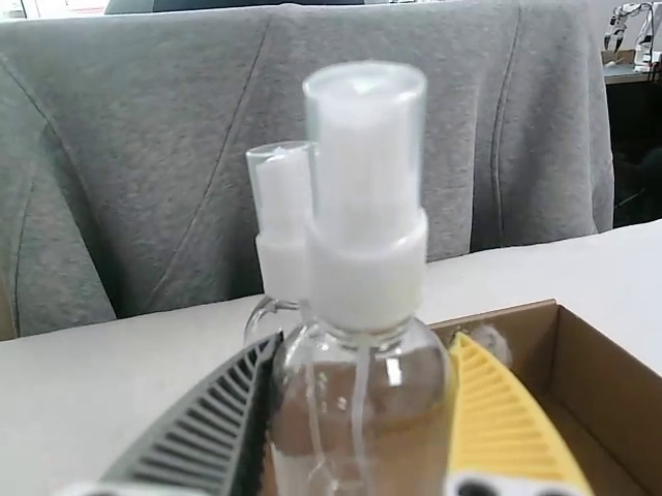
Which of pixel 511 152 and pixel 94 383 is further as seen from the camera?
pixel 511 152

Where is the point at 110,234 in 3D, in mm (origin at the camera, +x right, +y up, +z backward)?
(-172, 12, -361)

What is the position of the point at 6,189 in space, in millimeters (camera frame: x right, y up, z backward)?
(-224, 41, -320)

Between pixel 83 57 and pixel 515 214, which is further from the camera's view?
pixel 515 214

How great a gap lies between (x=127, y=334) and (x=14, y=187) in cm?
12.7

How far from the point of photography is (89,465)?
24.2cm

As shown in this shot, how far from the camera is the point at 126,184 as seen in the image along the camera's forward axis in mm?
345

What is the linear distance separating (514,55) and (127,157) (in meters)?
0.309

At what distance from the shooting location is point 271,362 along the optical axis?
0.111 m

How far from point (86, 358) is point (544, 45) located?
1.383ft

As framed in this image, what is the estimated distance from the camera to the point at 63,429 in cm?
26.4

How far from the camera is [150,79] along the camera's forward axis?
1.042 feet

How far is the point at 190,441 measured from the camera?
0.086 m

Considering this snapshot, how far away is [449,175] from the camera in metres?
0.379

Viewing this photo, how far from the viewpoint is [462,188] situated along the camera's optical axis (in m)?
0.388

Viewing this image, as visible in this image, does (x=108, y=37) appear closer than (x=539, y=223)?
Yes

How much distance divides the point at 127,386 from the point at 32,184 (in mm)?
159

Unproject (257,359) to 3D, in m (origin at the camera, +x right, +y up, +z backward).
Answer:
(-0.018, -0.026, -0.110)

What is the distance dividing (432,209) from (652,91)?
152.7 centimetres

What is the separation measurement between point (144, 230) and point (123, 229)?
0.051 ft

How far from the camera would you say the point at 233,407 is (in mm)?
95
